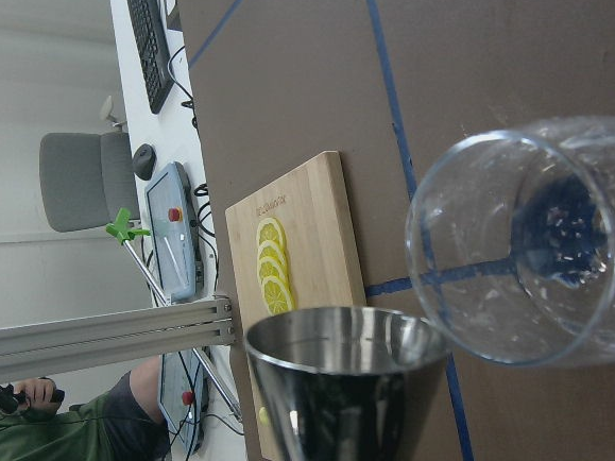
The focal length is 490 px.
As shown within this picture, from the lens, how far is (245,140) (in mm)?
649

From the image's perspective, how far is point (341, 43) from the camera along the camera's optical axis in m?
0.48

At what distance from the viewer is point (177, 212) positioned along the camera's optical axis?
1.05m

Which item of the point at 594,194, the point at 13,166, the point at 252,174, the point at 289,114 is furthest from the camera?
the point at 13,166

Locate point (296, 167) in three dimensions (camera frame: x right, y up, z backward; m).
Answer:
(-0.012, 0.071, -0.556)

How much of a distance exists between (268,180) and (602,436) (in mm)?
427

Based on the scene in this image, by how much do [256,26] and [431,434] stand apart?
1.619 ft

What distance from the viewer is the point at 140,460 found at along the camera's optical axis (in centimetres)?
146.4

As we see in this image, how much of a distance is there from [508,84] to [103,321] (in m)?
0.51

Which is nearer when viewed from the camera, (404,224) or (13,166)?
(404,224)

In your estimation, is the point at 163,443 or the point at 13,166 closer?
the point at 163,443

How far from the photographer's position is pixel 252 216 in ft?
2.01

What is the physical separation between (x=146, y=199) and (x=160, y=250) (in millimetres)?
147

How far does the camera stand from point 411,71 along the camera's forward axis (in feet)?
1.35

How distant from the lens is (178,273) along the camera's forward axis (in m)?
1.09

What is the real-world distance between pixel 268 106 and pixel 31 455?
1318mm

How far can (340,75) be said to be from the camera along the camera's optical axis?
48.5cm

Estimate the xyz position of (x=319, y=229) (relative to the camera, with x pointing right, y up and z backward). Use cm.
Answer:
(1.2, 0.0, -50.1)

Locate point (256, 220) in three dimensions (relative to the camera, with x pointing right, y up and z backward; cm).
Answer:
(-6.2, 1.2, -60.3)

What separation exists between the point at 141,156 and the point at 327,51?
2.921ft

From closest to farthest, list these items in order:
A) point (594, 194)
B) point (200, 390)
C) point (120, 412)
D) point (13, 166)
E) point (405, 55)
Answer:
1. point (594, 194)
2. point (405, 55)
3. point (200, 390)
4. point (120, 412)
5. point (13, 166)

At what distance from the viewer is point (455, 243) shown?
0.16m

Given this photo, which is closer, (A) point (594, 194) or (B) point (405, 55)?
(A) point (594, 194)
